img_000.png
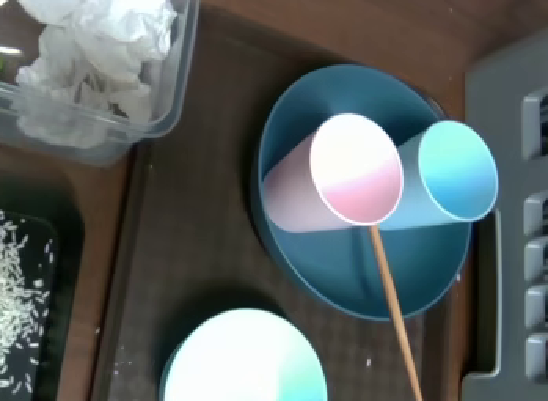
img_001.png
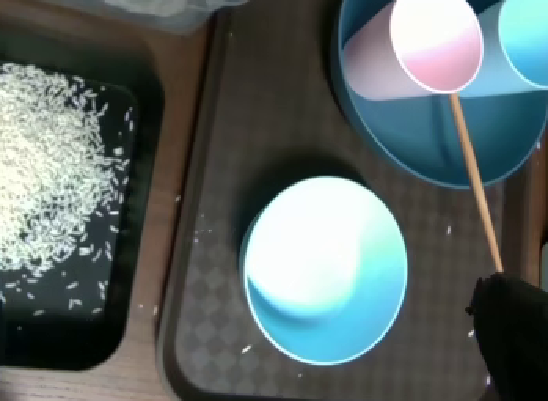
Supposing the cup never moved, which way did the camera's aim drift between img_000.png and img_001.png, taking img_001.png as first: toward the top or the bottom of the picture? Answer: The top
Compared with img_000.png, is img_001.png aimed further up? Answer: No
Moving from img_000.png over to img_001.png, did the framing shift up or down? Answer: Down
